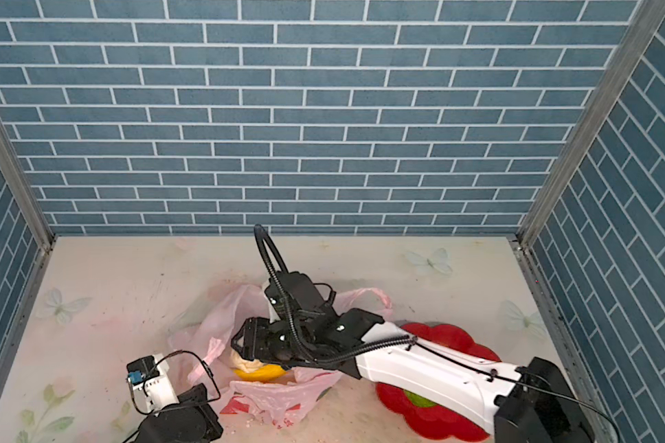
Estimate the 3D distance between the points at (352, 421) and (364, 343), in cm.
37.0
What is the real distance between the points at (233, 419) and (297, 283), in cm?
38.1
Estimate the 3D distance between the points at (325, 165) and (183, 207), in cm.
35.0
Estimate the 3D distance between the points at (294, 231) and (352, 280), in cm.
21.2
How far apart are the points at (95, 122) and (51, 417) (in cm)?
58.5
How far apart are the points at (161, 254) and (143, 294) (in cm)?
13.0
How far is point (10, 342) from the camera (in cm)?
110.0
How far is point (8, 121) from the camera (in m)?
1.026
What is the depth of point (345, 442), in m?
0.911
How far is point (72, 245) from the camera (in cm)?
122.6
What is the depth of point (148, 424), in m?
0.555
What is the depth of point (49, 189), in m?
1.163
